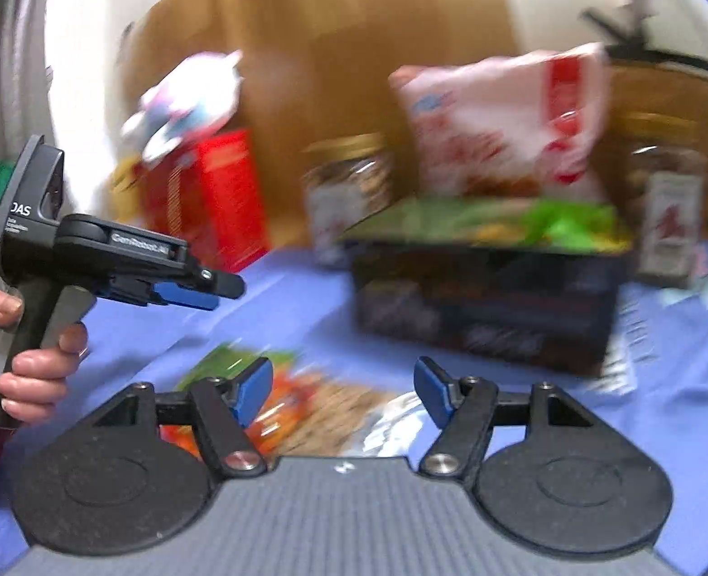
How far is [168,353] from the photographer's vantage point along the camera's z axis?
274 mm

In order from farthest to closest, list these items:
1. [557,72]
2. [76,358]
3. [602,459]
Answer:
[557,72]
[76,358]
[602,459]

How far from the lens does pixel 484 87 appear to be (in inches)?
10.71

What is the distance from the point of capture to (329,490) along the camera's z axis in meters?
0.049

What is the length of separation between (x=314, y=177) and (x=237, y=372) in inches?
9.35

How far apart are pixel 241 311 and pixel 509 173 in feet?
0.982

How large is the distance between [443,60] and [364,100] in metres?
0.116

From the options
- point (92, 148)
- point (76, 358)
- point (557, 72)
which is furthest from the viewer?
point (92, 148)

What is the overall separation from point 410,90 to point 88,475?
39.9 centimetres

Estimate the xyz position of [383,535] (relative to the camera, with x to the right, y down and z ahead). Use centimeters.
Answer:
(0.5, 3.6, 3.9)

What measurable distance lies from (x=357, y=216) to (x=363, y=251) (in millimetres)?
137

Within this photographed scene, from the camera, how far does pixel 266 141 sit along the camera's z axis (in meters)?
0.475

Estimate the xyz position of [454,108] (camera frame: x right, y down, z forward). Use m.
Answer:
(0.102, -0.179, 0.293)

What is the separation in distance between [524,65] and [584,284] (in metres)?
0.237

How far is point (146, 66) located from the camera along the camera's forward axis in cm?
47.0

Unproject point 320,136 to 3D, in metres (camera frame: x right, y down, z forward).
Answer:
(-0.045, -0.211, 0.435)

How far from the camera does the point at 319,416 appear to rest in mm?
185

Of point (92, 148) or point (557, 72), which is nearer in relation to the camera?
point (557, 72)

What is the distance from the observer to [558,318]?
17.1 cm

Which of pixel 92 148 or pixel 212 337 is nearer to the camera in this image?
pixel 212 337

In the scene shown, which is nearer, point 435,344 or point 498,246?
point 498,246

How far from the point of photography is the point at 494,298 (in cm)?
19.2

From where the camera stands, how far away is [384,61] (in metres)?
0.347
